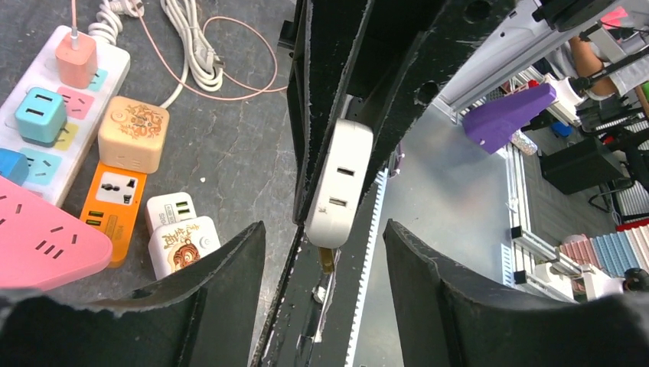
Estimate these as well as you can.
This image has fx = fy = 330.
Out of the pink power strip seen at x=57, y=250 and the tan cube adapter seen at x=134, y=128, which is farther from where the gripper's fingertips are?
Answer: tan cube adapter
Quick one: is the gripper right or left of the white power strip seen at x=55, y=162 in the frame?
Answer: right
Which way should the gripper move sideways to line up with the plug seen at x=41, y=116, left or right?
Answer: left
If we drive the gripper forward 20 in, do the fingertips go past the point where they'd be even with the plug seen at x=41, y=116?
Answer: yes
